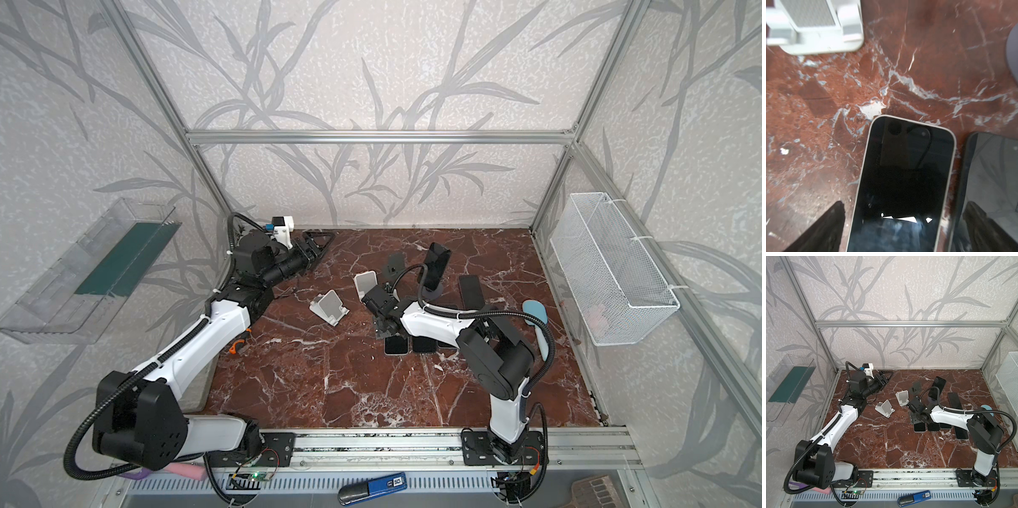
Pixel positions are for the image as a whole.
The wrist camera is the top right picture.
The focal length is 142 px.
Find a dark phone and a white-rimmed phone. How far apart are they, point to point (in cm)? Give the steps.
Dark phone: at (999, 191), depth ≈ 12.2 cm
White-rimmed phone: at (903, 185), depth ≈ 11.7 cm
Offset across the image ≈ 8.3 cm
Depth offset = 12.2 - 11.7 = 0.5 cm
Total distance = √(offset across the image² + depth offset²) = √(8.3² + 0.5²) = 8.3 cm
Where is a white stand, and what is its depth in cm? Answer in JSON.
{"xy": [815, 28], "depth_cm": 10.7}
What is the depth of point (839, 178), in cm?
11.9
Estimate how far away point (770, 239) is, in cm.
11.4
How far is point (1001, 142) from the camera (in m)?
0.122
